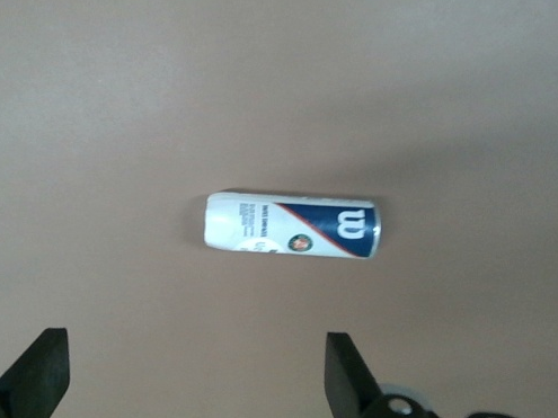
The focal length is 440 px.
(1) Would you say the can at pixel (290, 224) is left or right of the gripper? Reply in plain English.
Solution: From the hand's current position, the can at pixel (290, 224) is to the right.
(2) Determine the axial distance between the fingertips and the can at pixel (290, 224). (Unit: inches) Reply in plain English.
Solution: Counting only the direction the gripper points, the can at pixel (290, 224) is ahead of the jaw tips by 14.4 inches.
